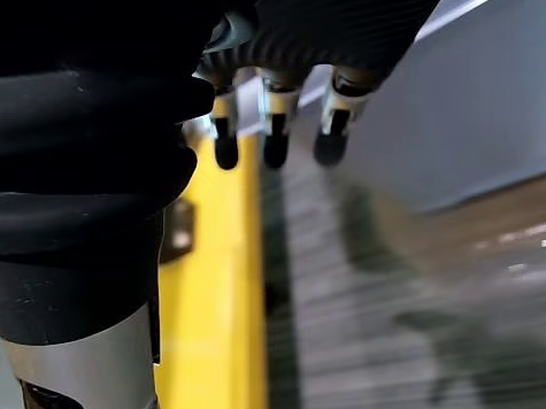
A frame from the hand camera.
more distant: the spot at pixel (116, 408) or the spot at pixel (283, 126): spot at pixel (283, 126)
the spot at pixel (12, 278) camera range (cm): 4.9
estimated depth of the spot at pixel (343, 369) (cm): 56.3
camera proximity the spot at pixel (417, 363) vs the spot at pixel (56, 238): spot at pixel (56, 238)
